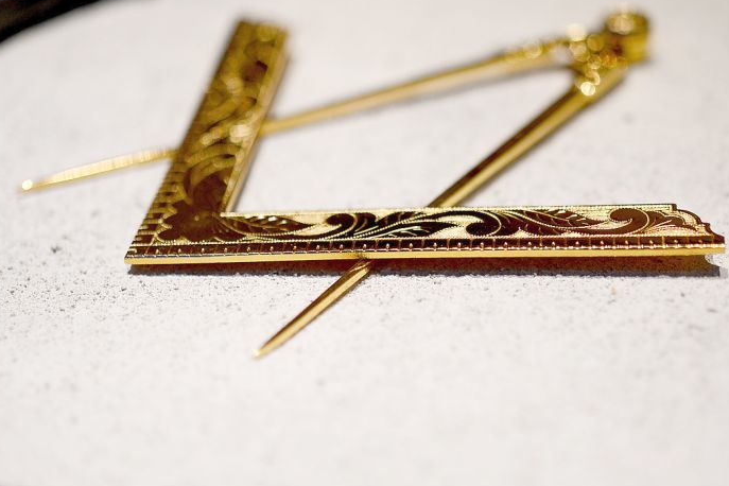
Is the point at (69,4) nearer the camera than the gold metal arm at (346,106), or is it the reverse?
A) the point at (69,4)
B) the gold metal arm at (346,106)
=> B) the gold metal arm at (346,106)
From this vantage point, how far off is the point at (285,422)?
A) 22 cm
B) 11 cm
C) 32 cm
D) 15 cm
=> D) 15 cm
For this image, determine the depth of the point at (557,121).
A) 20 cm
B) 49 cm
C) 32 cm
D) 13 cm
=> A) 20 cm
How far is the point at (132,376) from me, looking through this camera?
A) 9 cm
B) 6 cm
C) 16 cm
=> C) 16 cm
